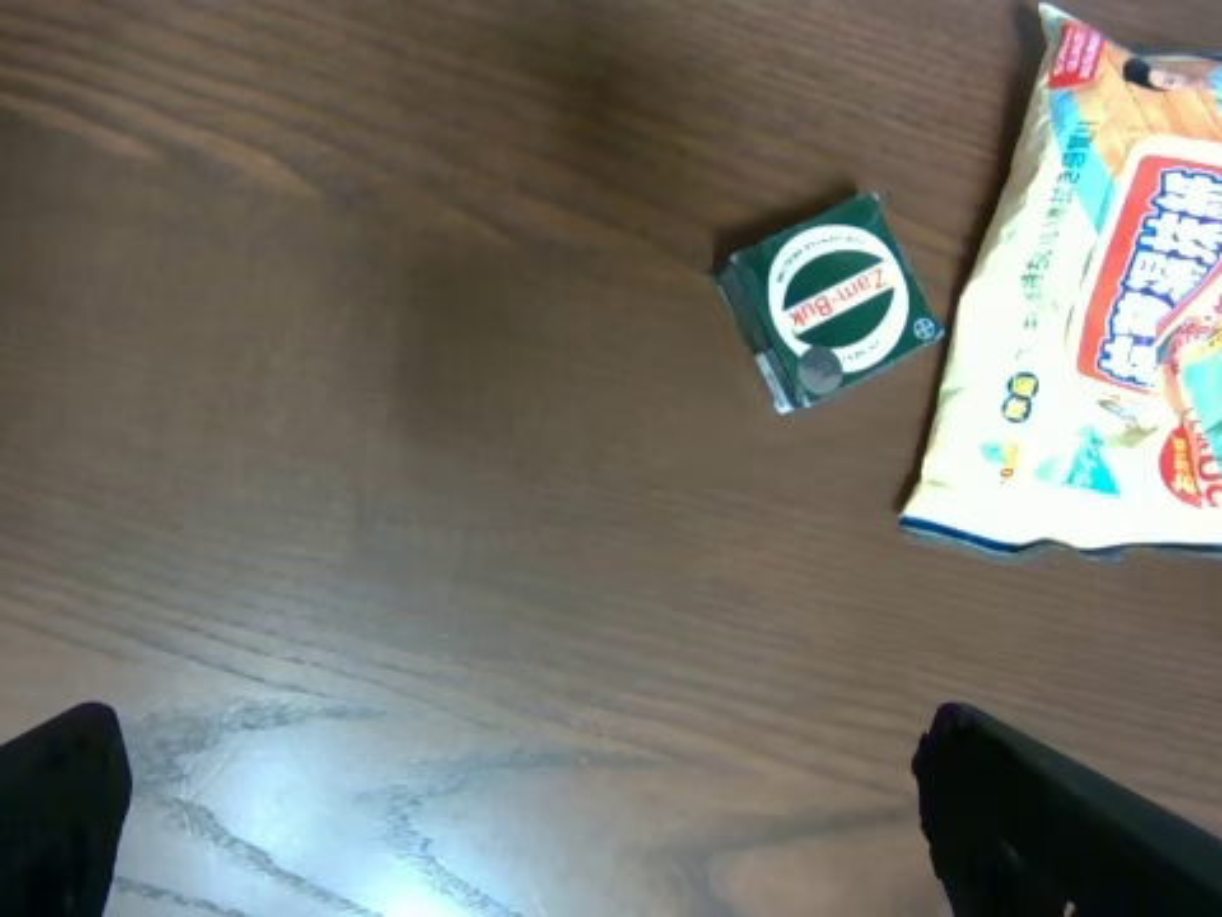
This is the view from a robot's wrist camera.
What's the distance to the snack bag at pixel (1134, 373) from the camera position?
29.5 cm.
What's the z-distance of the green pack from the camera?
30.4 cm.
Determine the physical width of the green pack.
6.5 cm.
